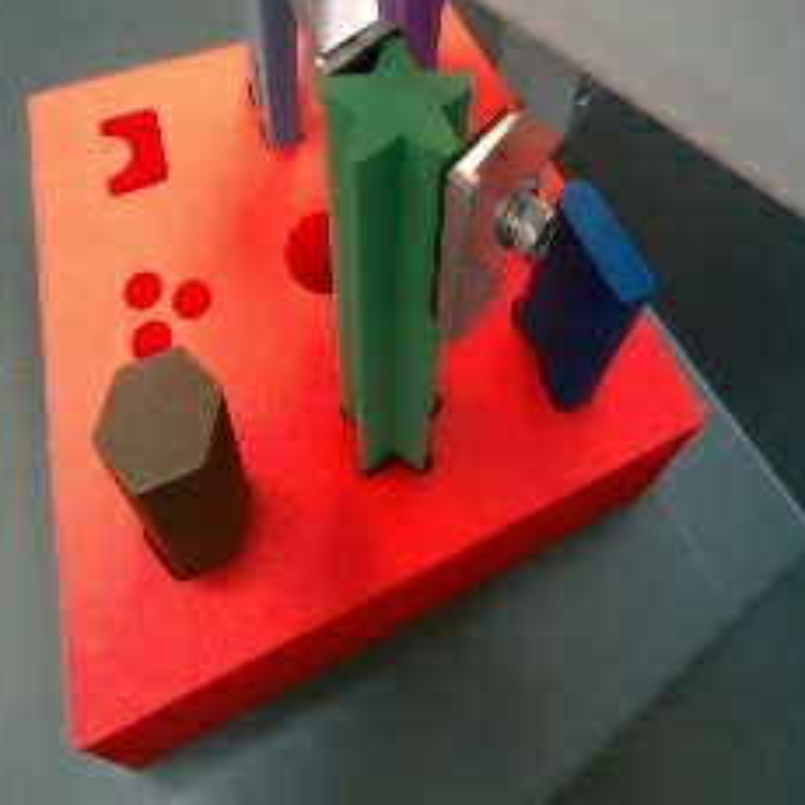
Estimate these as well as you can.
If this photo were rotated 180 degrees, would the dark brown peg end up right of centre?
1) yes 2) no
1

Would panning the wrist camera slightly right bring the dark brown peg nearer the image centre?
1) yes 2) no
2

